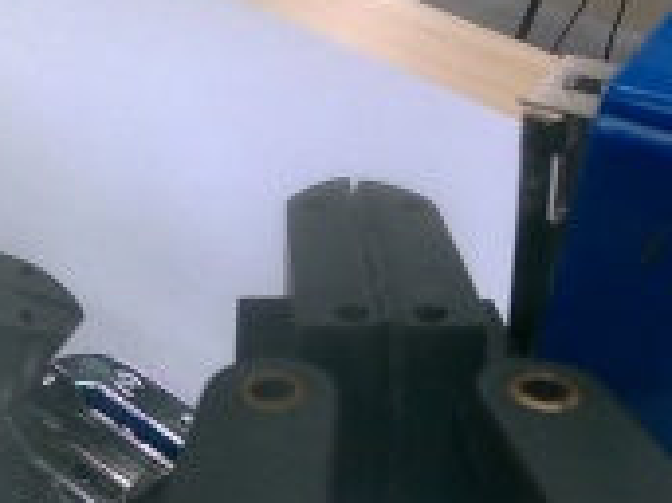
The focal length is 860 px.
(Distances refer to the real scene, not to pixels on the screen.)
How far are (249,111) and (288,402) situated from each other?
228mm

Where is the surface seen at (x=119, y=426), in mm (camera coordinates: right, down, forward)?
(-42, 34, 167)

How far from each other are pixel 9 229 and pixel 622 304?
0.19 m

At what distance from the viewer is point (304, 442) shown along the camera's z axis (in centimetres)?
6.2

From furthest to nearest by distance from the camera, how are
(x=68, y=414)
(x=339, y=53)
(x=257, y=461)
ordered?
(x=339, y=53)
(x=68, y=414)
(x=257, y=461)

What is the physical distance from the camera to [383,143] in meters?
0.28

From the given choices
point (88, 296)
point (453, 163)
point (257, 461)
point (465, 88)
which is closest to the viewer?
point (257, 461)

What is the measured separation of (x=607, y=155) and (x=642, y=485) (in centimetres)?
2.5

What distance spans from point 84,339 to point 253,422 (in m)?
0.15

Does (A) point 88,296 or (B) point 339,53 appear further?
(B) point 339,53

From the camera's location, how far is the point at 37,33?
0.992 ft

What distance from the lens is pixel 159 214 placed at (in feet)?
0.79

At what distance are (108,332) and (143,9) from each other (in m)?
0.17

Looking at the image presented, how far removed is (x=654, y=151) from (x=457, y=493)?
35 mm

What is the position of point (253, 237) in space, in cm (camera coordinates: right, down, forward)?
(-2.4, -0.4, 24.2)

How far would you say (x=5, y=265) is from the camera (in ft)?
0.48

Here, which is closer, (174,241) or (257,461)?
(257,461)

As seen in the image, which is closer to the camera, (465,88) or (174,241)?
(174,241)

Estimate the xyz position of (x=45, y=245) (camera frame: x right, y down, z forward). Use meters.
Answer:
(-0.079, -0.002, 0.226)

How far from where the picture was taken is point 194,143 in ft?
0.88

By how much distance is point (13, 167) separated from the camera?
0.25 meters

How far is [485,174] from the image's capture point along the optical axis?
0.922ft

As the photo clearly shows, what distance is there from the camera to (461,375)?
78mm
